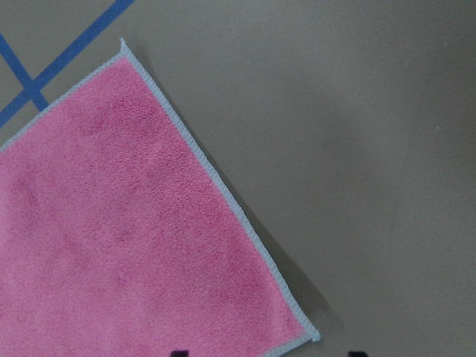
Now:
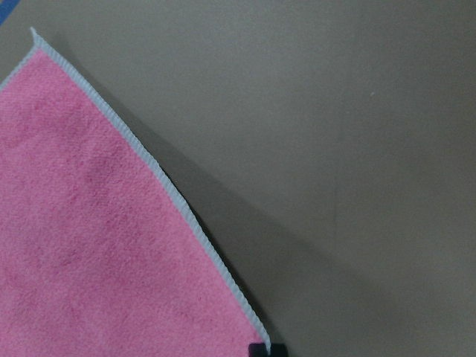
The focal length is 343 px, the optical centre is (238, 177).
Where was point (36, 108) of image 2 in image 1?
[113, 106]
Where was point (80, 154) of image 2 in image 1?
[148, 152]
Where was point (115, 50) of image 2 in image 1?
[191, 69]
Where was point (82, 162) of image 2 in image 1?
[146, 160]
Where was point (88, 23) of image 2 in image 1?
[170, 41]
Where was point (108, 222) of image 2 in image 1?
[164, 213]
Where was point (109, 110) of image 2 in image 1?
[179, 122]
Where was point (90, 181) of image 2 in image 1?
[153, 176]
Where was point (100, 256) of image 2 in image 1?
[153, 240]
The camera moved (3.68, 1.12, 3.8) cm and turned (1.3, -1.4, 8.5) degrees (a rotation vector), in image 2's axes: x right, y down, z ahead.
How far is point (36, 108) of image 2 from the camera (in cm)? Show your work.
Same point in image 1: (113, 106)
Lens distortion: small
With the camera's turn undone = (113, 106) rotated by (-1.3, 1.4, -8.5) degrees = (114, 133)
Disparity in x = 114 - 36 = 78 px
Pixels from centre = 114 - 238 = -124 px
Depth = (focal length × move right - pixels from centre × move ahead) / disparity = (343 × 3.68 - (-124) × 3.8) / 78 = (1262.24 - (-471.2)) / 78 = 1733.44 / 78 = 22.2 cm
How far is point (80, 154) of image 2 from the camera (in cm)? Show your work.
Same point in image 1: (148, 152)
Lens distortion: small
With the camera's turn undone = (148, 152) rotated by (-1.3, 1.4, -8.5) degrees = (155, 173)
Disparity in x = 155 - 80 = 75 px
Pixels from centre = 155 - 238 = -83 px
Depth = (focal length × move right - pixels from centre × move ahead) / disparity = (343 × 3.68 - (-83) × 3.8) / 75 = (1262.24 - (-315.4)) / 75 = 1577.64 / 75 = 21.0 cm
